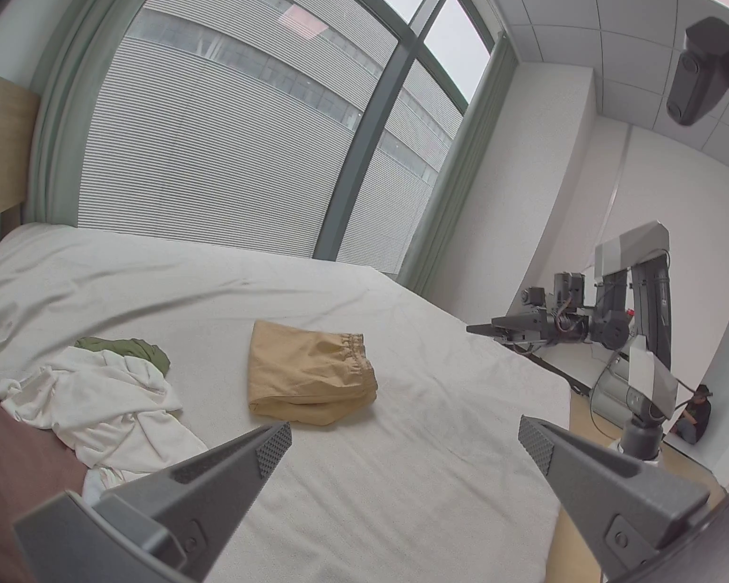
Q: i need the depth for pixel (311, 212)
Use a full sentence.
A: From the viewpoint of this photo, pixel (311, 212) is 1488 millimeters away.
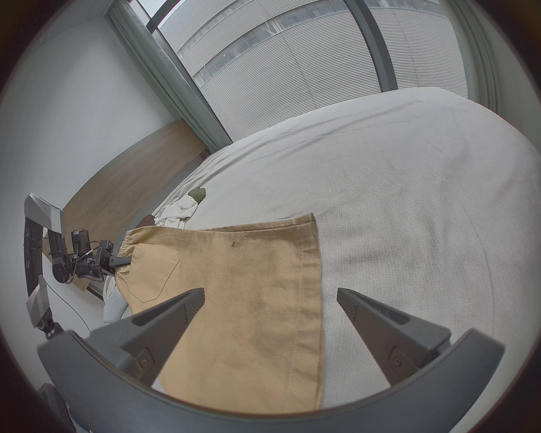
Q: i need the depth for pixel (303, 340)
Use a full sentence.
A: From the viewpoint of this photo, pixel (303, 340) is 105 millimeters away.
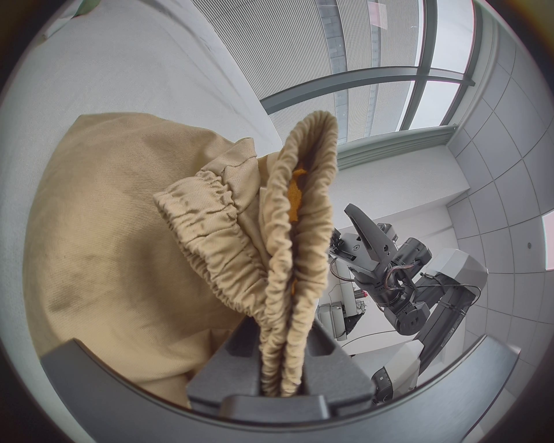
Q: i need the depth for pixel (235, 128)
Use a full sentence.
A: From the viewpoint of this photo, pixel (235, 128) is 367 millimeters away.
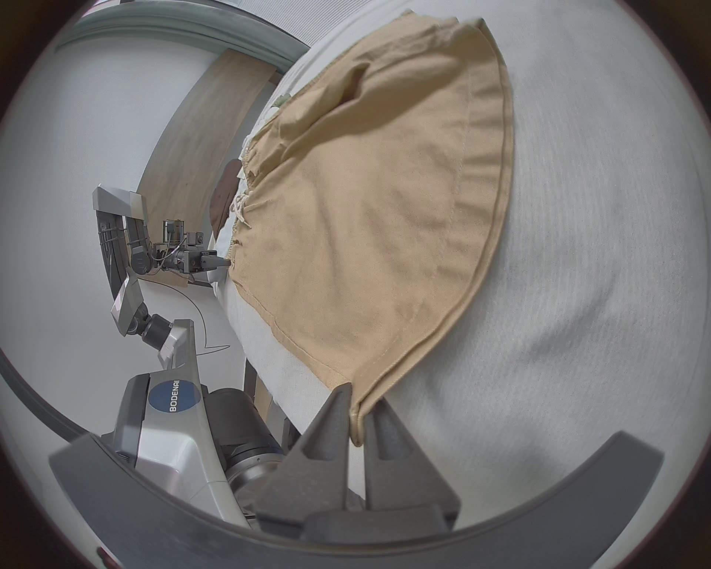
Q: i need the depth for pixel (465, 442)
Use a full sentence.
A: From the viewpoint of this photo, pixel (465, 442) is 62 millimeters away.
